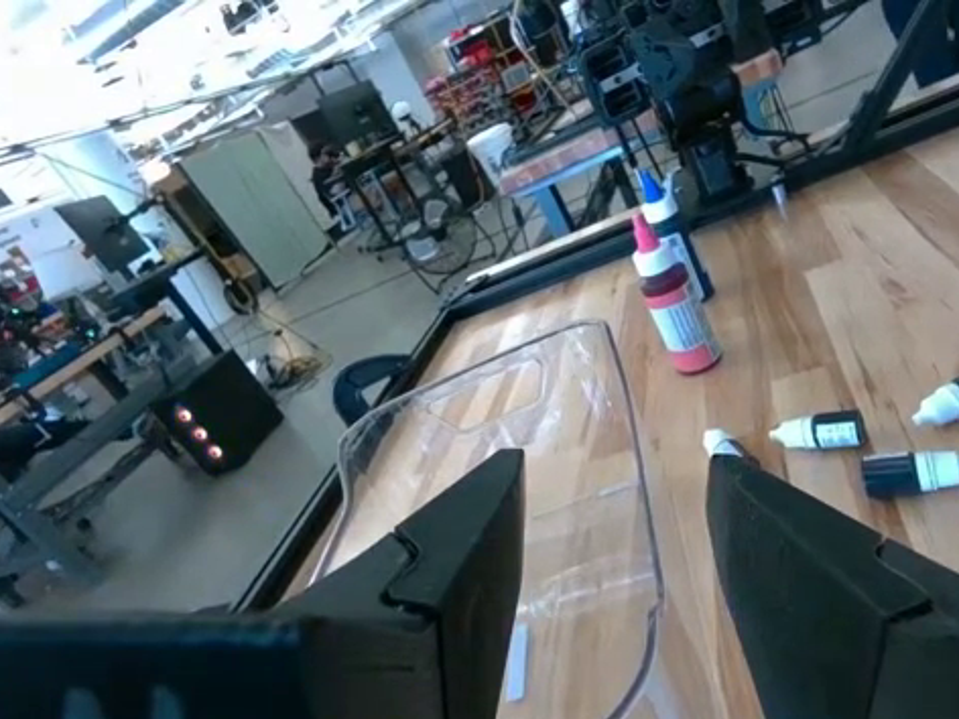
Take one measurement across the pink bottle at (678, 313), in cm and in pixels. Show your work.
Actual size ≈ 12.2 cm
Endpoints: (635, 217), (704, 371)
Apparent size = √((704 - 635)² + (371 - 217)²) = 169 px
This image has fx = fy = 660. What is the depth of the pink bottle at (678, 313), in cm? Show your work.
Distance = focal length × actual size / apparent size = 660 × 12.2 / 169 = 47.6 cm
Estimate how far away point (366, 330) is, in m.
4.722
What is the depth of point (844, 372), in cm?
41.1
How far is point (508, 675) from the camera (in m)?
0.330
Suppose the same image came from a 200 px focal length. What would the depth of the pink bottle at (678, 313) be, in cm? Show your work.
Distance = focal length × actual size / apparent size = 200 × 12.2 / 169 = 14.4 cm
